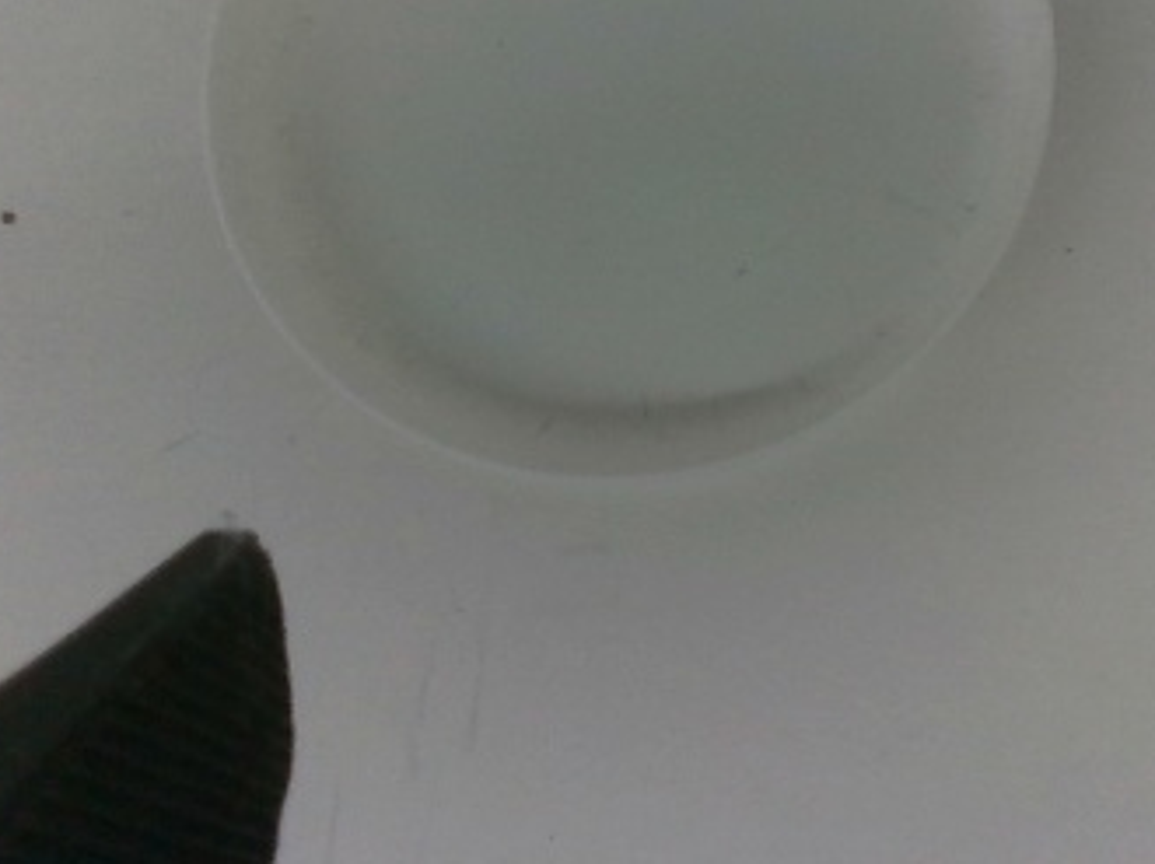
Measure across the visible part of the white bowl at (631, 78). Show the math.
Physical span: about 19.5 cm
Opposite edges: (208, 80), (1051, 80)
Span in the image = 1051 - 208 = 843 px
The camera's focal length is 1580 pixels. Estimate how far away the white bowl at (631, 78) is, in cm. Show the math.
Depth = focal length * physical span / span in the image = 1580 * 19.5 / 843 = 36.5 cm
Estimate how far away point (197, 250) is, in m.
0.367
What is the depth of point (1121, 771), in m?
0.322
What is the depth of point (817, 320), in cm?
35.0
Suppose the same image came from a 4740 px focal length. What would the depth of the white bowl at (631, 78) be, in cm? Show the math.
Depth = focal length * physical span / span in the image = 4740 * 19.5 / 843 = 109.6 cm
